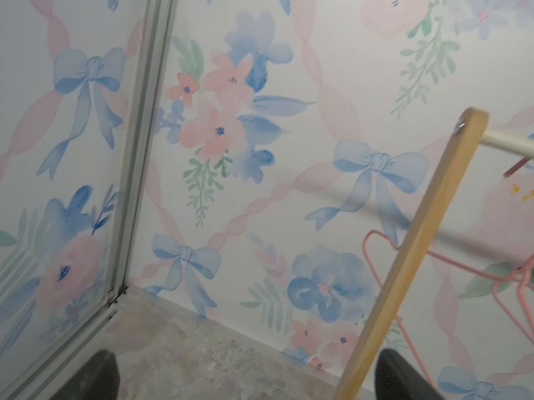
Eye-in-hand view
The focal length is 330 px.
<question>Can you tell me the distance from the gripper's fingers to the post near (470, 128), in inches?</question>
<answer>9</answer>
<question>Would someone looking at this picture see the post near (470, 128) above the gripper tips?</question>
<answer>yes</answer>
